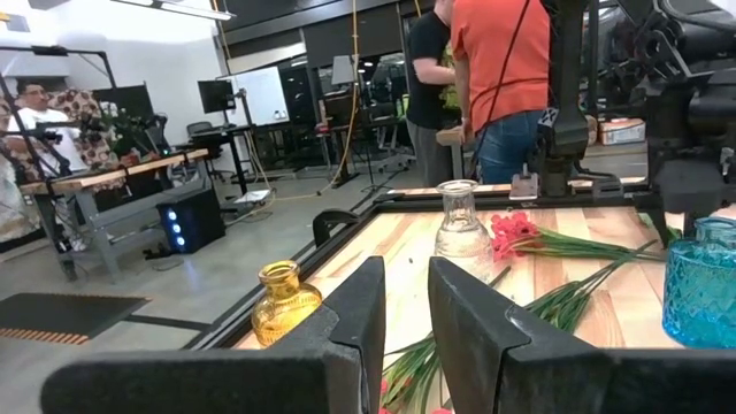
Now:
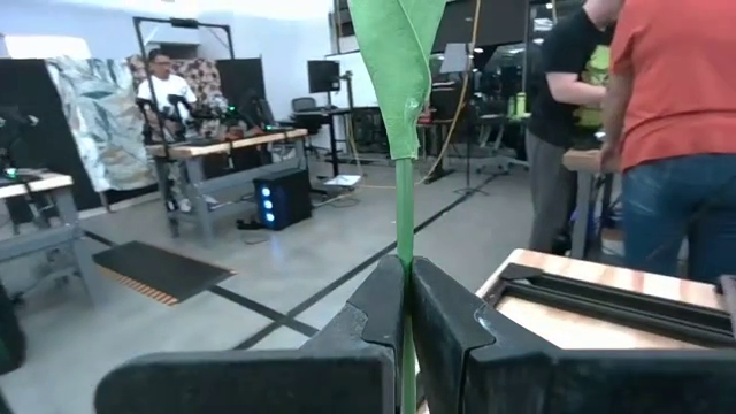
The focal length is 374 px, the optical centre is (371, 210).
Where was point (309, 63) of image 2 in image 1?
[200, 84]
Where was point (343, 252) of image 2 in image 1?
[262, 260]
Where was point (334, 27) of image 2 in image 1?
[220, 49]
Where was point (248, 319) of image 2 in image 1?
[173, 336]
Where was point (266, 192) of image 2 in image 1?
[172, 216]
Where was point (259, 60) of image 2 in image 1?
[143, 87]
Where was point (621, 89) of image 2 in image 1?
[463, 71]
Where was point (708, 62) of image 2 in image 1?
[510, 46]
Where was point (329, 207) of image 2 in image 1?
[242, 223]
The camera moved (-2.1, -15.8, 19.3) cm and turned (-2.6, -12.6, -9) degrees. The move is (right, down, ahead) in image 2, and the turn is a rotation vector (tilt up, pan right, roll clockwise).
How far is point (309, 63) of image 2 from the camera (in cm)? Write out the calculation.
In image 1: (200, 84)
Lens distortion: small
With the camera's turn undone = (200, 84) rotated by (2.6, 12.6, 9) degrees = (311, 56)
Disparity in y = 56 - 63 = -7 px, too small to triangulate
Depth ~ 370.1 cm
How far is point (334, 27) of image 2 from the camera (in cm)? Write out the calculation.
In image 1: (220, 49)
Lens distortion: small
With the camera's turn undone = (220, 49) rotated by (2.6, 12.6, 9) degrees = (333, 23)
Disparity in y = 23 - 27 = -4 px, too small to triangulate
Depth ~ 568.3 cm
